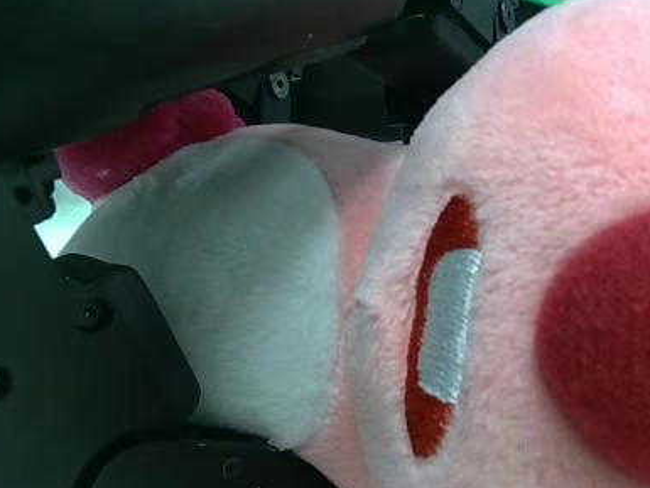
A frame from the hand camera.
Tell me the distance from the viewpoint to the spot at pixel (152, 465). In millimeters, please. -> ~91 mm
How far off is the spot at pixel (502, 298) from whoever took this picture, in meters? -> ~0.074 m
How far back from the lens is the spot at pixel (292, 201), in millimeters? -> ~103 mm
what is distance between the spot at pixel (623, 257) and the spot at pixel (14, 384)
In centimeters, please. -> ~6.8 cm
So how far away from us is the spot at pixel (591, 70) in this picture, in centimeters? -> ~7.3 cm
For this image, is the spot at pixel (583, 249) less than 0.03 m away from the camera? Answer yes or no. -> no
